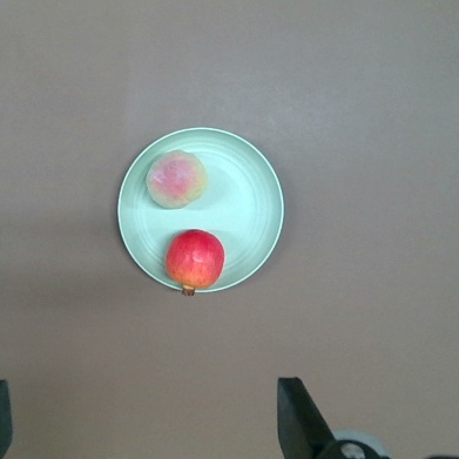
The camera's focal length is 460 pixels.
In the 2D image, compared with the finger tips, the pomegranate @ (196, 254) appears higher.
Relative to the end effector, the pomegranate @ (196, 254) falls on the right.
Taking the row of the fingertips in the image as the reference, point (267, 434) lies below it.
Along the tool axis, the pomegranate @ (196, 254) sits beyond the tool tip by 16.2 inches.
